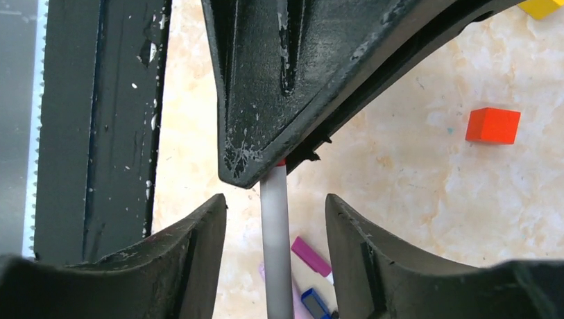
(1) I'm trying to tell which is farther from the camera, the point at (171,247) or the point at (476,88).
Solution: The point at (476,88).
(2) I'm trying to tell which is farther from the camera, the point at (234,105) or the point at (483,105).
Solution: The point at (483,105).
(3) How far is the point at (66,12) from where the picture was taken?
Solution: 28.3 cm.
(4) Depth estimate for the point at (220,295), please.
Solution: 28.2 cm.
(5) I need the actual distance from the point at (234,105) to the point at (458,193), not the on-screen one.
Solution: 23.6 cm.
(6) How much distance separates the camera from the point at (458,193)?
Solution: 25.2 cm.
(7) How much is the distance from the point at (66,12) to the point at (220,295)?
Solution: 30.6 cm.
